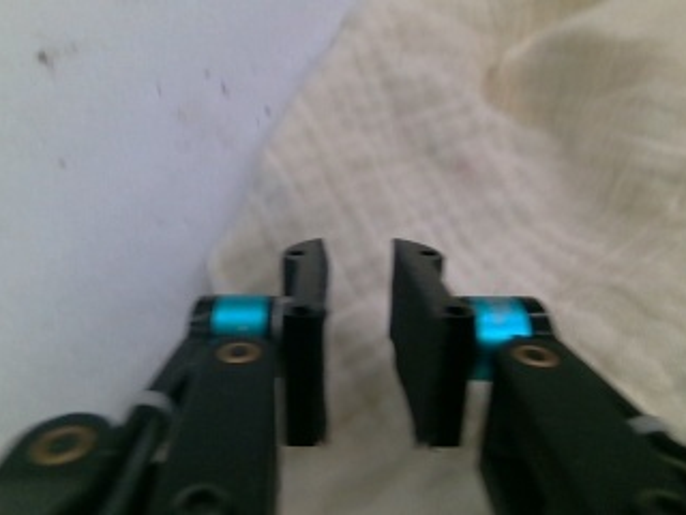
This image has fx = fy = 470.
| the surface at (209,342)–the cloth @ (524,183) distance (centimeters) | 12 |
| the surface at (174,43) range from camera (centimeters) | 16 |
| further back: the surface at (284,237) or the surface at (427,71) | surface at (427,71) |
| 3D distance between the surface at (174,43) and the surface at (41,61) (centimeters) | 4 |
| the cloth @ (524,183) depth from viewpoint (centimeters) | 15 |
| the surface at (41,61) depth value (centimeters) | 14 |
| distance from camera to the surface at (303,290) (centimeters) | 8 |
